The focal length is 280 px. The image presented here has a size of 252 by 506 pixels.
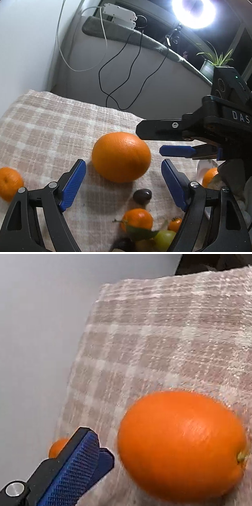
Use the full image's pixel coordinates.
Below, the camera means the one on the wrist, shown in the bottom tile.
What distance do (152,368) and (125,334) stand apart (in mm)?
57

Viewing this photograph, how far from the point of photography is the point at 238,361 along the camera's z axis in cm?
16.7

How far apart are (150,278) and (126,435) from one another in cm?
32.1

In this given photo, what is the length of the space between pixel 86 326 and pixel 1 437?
6.75 inches

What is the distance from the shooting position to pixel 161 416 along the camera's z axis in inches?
5.34

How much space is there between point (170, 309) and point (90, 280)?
6.47 inches

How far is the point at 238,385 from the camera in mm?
164

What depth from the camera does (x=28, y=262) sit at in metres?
0.293

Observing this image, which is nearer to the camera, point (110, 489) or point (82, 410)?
point (110, 489)

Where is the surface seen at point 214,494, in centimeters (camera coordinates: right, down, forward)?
(4.3, 6.1, 13.0)

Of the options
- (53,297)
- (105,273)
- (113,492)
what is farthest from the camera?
(105,273)

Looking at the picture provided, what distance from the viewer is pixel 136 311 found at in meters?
0.259

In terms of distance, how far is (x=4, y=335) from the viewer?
296mm

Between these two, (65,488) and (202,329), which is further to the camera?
(202,329)

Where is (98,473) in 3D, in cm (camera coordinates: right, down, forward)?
(-2.2, 6.4, 18.4)

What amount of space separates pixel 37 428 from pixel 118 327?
169 mm

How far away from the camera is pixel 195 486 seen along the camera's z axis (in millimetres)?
126

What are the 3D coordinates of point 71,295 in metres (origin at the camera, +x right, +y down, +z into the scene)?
(-0.073, -0.103, 0.336)

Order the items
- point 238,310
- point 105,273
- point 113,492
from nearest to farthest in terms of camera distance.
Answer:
point 238,310 → point 113,492 → point 105,273

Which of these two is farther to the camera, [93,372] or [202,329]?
[93,372]

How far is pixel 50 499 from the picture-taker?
7.9 centimetres

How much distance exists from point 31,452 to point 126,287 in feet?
0.766

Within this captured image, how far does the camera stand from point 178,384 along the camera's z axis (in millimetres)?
200
